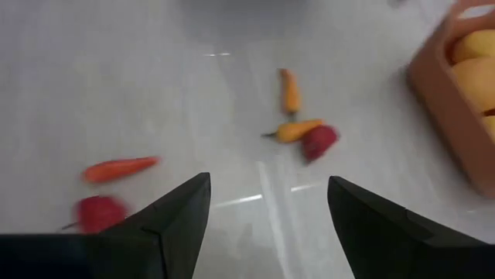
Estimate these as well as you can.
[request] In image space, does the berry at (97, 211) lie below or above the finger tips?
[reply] In the image, the berry at (97, 211) is below the finger tips.
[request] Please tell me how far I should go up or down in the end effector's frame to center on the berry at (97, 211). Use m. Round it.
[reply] Move 0.06 metres down.
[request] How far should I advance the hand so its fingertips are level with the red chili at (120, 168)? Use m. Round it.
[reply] That'd be 0.09 metres.
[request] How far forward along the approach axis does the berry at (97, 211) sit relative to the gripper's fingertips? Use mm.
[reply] Around 57 millimetres forward.
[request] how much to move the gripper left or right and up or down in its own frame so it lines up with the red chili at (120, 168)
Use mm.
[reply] Move 116 millimetres left and 38 millimetres down.
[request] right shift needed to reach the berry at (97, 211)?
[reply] no
